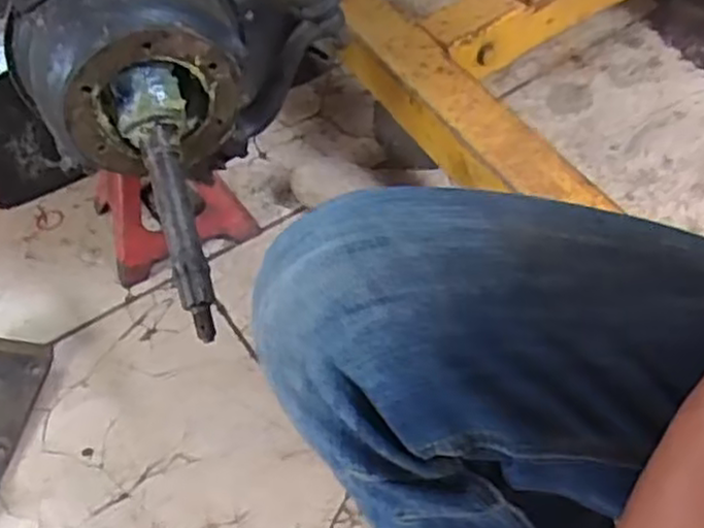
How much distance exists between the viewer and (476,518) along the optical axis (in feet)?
1.214

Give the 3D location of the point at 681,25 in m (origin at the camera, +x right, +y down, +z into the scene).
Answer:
(0.485, -0.349, 1.086)

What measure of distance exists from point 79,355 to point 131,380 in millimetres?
74

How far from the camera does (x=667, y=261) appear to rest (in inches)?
13.05

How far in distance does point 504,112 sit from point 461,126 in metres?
0.047

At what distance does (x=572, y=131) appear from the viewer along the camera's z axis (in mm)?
987

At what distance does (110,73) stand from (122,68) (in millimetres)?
15

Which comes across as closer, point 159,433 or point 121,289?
point 159,433

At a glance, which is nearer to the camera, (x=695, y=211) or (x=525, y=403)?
(x=525, y=403)

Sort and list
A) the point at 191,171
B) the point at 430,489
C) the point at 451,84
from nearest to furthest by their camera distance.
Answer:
the point at 430,489 < the point at 191,171 < the point at 451,84

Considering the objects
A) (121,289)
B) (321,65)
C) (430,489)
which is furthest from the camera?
(321,65)

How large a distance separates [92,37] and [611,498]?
1.539ft

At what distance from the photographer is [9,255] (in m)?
0.956

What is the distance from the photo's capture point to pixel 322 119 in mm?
1064

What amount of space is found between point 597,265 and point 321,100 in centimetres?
81.7

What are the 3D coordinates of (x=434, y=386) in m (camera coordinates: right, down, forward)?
(0.034, 0.049, 0.307)

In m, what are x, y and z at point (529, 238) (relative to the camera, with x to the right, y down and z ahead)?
(0.076, -0.011, 0.319)

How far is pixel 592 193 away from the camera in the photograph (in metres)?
0.709

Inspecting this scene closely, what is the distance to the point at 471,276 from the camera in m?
0.303

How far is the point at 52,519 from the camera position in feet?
2.404

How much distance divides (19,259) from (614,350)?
32.10 inches

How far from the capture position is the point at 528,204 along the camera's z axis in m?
0.333

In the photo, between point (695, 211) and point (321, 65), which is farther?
point (321, 65)
